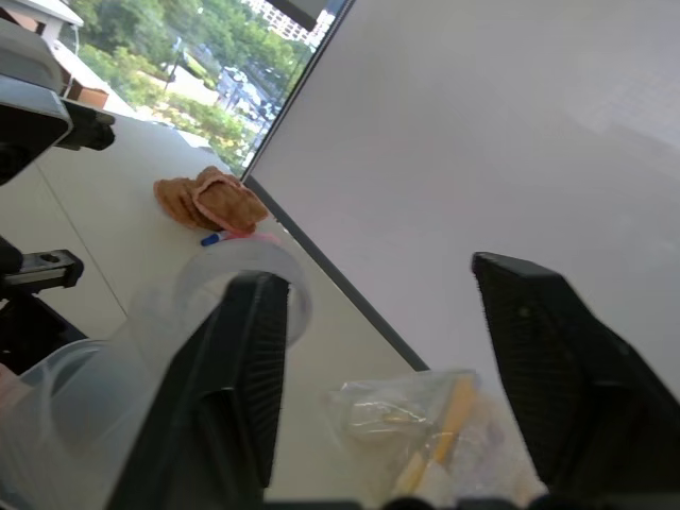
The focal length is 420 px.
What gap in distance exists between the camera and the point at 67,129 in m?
0.141

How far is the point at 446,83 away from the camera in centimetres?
73.2

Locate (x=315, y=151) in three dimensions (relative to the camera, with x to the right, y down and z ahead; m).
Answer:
(-0.042, -0.217, 0.882)

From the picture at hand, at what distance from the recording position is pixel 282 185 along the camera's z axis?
937 millimetres

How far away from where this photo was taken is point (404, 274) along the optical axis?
75.1 cm

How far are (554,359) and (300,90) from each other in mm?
931

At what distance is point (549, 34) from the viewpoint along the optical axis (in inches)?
25.26

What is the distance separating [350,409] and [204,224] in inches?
13.53

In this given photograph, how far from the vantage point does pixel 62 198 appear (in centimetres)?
48.3

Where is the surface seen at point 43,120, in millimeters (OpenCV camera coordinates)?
(-92, -43, 132)

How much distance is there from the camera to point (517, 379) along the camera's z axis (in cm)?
7.9

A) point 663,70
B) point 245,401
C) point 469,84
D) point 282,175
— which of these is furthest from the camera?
point 282,175

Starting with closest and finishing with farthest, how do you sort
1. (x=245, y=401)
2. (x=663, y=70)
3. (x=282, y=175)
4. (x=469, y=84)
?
(x=245, y=401) < (x=663, y=70) < (x=469, y=84) < (x=282, y=175)

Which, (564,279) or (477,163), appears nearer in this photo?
(564,279)

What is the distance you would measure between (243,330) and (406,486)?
0.334 meters

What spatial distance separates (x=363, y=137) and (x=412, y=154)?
0.111m

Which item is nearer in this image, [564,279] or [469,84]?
[564,279]

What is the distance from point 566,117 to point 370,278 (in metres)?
0.410

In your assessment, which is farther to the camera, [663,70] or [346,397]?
[663,70]

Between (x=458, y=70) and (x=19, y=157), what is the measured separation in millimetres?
724

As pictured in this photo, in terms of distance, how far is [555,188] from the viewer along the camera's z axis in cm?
62.8

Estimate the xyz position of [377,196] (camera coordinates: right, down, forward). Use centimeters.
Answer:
(7.9, -11.1, 78.9)

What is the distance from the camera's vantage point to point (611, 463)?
0.206ft
